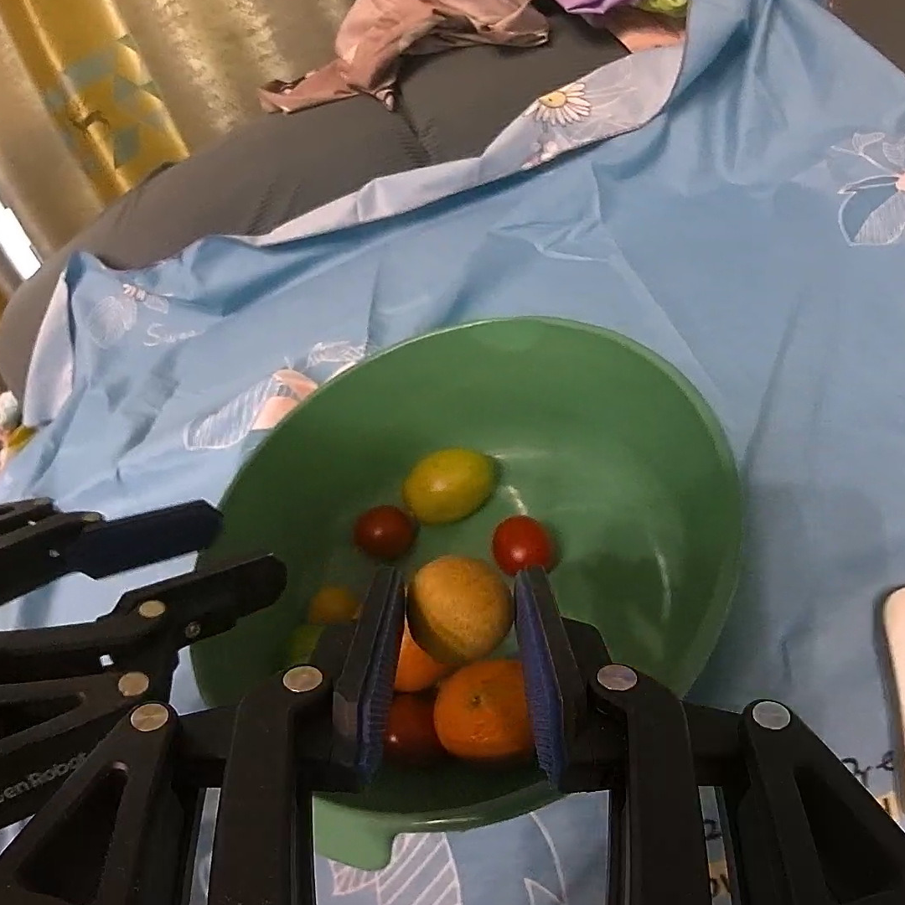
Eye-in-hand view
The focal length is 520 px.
Can you tell me if the green bowl near (607, 446) is right or left of the yellow fruit near (448, 483) in this shot?
Right

Is the yellow fruit near (448, 483) broader than 6 cm?
No

right or left: where does the green bowl near (607, 446) have to go to get to the blue floral cloth near (788, 215)?
Right

Which way across the photo must the red tomato near (523, 545) be dragged so that it reaches the blue floral cloth near (788, 215)? Answer right or left.
Right

